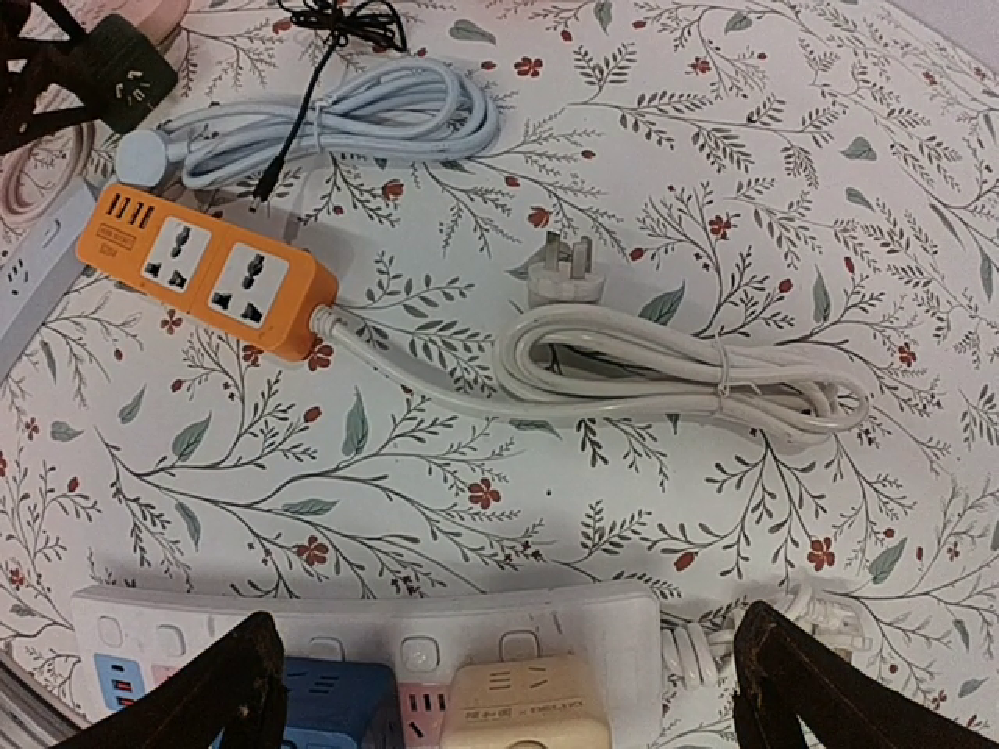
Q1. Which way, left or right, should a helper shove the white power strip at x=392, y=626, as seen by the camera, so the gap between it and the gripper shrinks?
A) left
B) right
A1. B)

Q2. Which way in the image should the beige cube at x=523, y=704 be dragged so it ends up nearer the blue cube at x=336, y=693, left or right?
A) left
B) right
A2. A)

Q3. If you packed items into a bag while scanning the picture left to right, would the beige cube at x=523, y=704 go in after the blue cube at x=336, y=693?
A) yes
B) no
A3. A)

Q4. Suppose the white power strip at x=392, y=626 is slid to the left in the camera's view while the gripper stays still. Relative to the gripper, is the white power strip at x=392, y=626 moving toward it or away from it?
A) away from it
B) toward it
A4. A)

